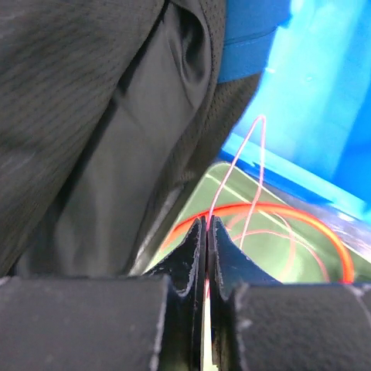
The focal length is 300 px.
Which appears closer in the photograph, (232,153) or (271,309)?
(271,309)

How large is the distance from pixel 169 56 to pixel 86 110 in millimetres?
42

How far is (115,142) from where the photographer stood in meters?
0.13

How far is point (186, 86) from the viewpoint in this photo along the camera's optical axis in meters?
0.13

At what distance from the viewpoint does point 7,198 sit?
0.11m

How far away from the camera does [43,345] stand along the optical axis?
31 mm

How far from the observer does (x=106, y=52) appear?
0.11 m

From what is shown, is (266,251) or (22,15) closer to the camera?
(22,15)

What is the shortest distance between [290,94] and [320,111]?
35mm

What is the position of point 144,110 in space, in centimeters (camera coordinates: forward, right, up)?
(13.0, -1.7, 3.2)

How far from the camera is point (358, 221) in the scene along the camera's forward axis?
0.23 meters

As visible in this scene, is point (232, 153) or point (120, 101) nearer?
point (120, 101)

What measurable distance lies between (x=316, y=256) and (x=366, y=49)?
215mm

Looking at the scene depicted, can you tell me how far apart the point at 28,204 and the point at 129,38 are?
0.07 metres

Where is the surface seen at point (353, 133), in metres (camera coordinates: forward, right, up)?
(0.279, 0.162, 0.050)

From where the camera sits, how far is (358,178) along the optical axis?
247 millimetres

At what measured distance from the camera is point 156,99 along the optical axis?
13.0 centimetres
